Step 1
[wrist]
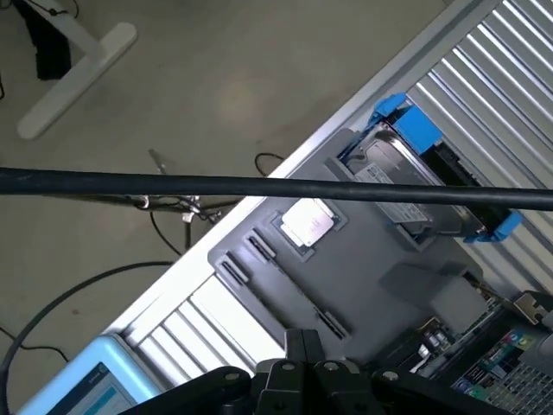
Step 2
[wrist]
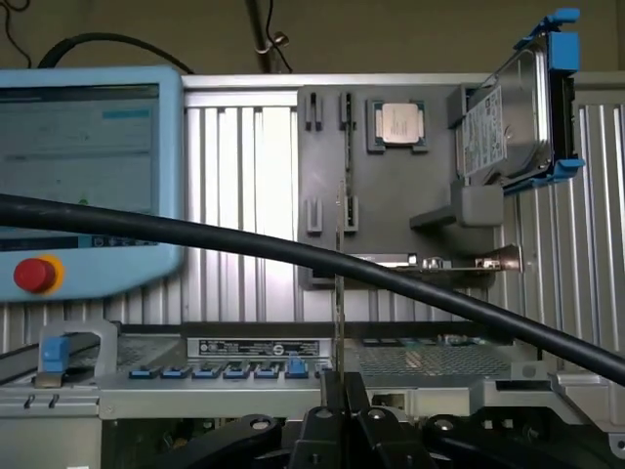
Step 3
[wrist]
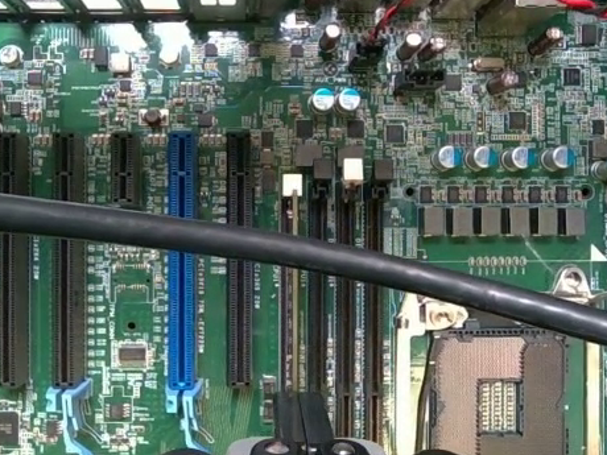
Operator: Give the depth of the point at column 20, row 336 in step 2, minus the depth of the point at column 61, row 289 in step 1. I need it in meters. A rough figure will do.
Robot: -0.8 m.
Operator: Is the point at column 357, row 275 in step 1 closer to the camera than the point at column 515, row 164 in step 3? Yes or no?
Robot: No.
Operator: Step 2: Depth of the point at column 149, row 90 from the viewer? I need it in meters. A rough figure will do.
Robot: About 0.4 m.
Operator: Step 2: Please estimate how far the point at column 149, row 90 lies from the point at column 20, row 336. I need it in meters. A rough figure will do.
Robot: About 0.3 m.
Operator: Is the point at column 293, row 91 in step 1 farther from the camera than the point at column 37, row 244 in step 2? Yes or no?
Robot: Yes.
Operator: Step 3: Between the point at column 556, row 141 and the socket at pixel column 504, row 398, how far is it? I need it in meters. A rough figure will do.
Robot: About 0.1 m.
